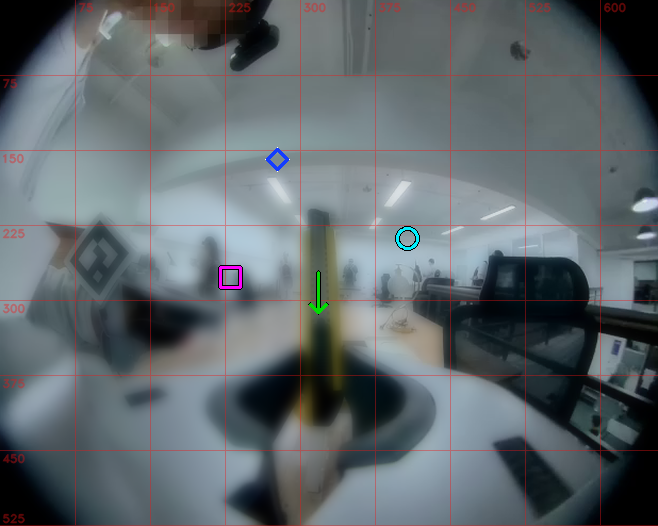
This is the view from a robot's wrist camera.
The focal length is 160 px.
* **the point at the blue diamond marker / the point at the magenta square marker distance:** 3.4 meters
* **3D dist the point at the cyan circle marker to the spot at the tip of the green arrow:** 6.0 meters
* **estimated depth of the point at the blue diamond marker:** 1.4 meters
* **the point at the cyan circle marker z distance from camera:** 5.4 meters
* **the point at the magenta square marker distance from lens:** 3.7 meters
